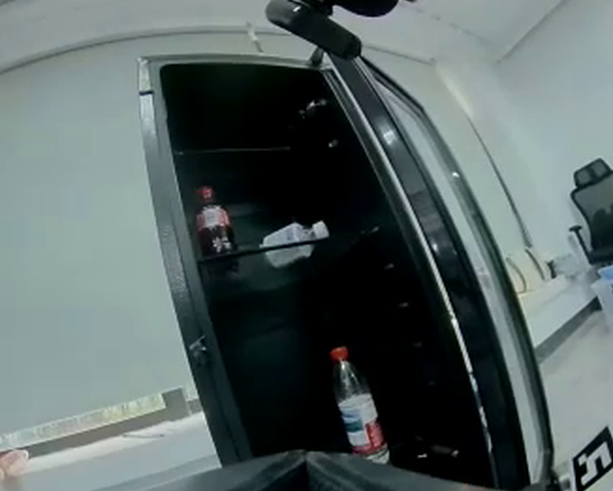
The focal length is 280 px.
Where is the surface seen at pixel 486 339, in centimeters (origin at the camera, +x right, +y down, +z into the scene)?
(26.6, 12.8, 36.0)

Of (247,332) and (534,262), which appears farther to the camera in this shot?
(534,262)

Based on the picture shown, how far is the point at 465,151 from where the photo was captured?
7.327 feet

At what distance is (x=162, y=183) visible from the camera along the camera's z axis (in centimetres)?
34.1

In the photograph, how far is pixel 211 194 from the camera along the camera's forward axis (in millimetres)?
518

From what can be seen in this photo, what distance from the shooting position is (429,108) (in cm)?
229.4

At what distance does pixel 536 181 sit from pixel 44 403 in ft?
11.186

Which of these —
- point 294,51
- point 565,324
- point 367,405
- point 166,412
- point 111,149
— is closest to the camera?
point 367,405

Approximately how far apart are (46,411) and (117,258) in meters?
0.672

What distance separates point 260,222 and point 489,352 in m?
0.485

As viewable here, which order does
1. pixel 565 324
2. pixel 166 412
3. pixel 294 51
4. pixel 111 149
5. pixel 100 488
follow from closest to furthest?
pixel 100 488 < pixel 166 412 < pixel 111 149 < pixel 565 324 < pixel 294 51

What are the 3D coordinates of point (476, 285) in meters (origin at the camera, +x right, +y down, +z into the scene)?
(0.251, 0.050, 0.381)

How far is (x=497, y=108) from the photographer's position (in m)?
2.330

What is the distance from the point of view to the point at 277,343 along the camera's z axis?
1.964ft

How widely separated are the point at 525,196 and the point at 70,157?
3155 mm

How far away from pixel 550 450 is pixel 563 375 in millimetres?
889

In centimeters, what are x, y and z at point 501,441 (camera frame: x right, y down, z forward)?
(31.0, 28.7, 32.1)

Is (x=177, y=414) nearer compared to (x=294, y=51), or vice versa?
(x=177, y=414)

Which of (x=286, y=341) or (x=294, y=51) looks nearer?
(x=286, y=341)

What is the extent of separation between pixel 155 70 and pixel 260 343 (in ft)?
1.874

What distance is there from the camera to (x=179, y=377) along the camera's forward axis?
944 millimetres

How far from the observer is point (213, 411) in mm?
251

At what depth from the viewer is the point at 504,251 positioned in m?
1.931
